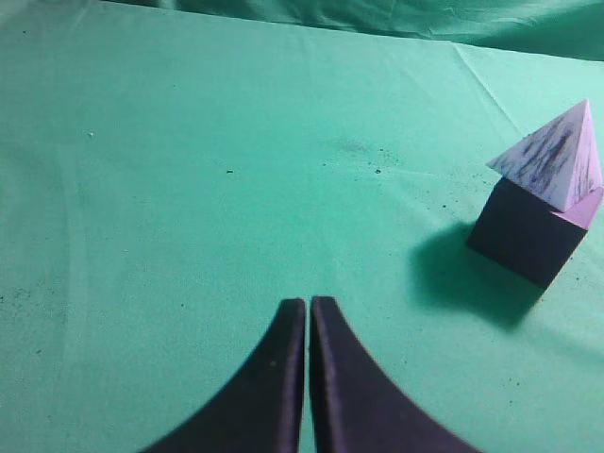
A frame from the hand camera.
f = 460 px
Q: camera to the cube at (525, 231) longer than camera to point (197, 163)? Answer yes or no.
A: No
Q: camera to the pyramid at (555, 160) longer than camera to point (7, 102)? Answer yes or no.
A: No
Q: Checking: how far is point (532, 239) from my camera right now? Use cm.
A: 31.1cm
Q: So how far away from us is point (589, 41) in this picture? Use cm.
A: 71.1cm
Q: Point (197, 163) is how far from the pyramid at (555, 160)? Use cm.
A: 26.3cm
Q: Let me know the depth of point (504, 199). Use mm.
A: 313mm
